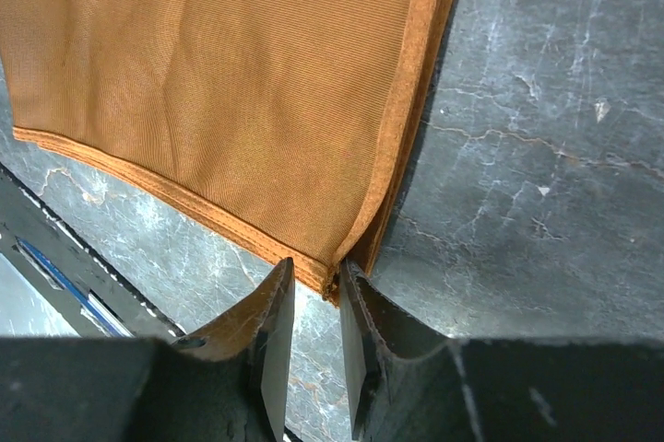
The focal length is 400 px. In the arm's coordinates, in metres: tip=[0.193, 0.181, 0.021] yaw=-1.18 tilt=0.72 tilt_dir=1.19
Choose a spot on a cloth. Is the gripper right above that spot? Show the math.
Cloth: pixel (240, 103)
Where the gripper would land: (332, 255)
Error right in the image ≈ -0.044 m
Error up in the image ≈ 0.055 m
Image right, in the arm's axes = (cos(yaw), sin(yaw)) = (cos(-1.18), sin(-1.18)) = (0.381, -0.925)
Image up, in the arm's axes = (-sin(yaw), cos(yaw)) = (0.925, 0.381)
Move = error right × image right + error up × image up = -0.044 × (0.381, -0.925) + 0.055 × (0.925, 0.381) = (0.034, 0.062) m
Target = tip + move = (0.193, 0.181) + (0.034, 0.062) = (0.227, 0.243) m
Length of the move = √(0.034² + 0.062²) = 0.071 m
Lined up (within 0.02 m)? 0.071 ≥ 0.02, so no
